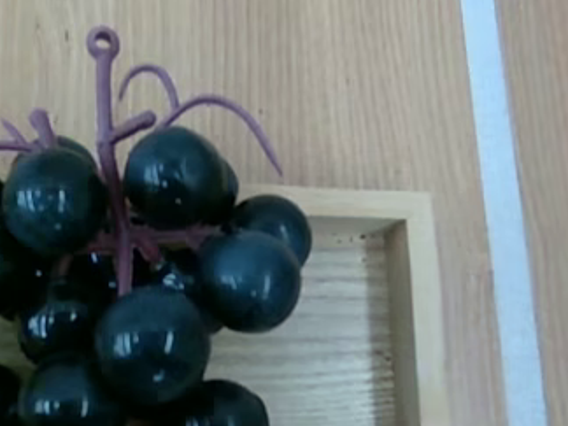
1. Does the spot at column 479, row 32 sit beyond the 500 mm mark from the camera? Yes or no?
no
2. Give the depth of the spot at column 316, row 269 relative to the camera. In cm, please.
about 19.3 cm
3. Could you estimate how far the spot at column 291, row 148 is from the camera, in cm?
about 21.2 cm
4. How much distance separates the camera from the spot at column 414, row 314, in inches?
about 7.1 in
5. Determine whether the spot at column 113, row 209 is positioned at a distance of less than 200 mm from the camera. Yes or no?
yes
